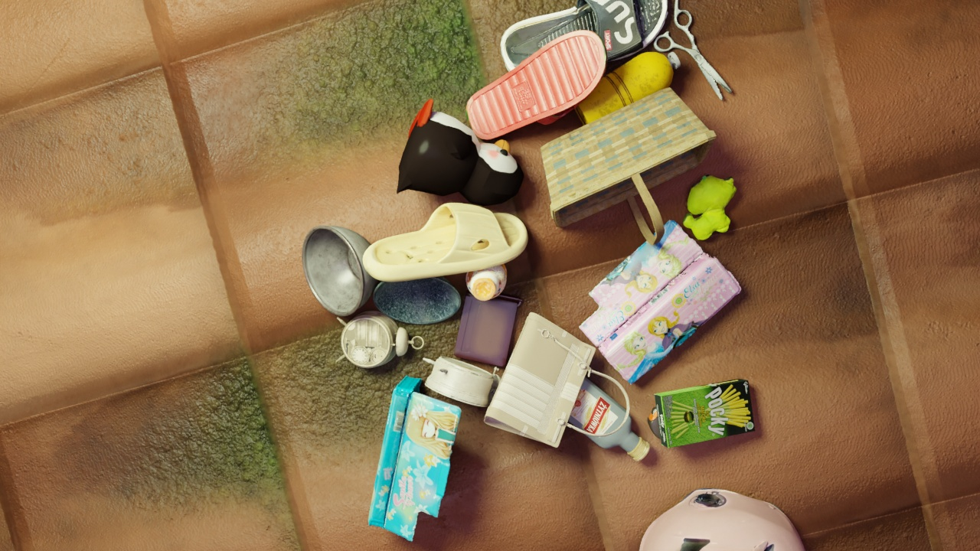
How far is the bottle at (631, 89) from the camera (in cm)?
107.0
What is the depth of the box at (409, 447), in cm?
109.0
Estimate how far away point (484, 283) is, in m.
1.050
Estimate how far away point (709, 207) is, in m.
1.071
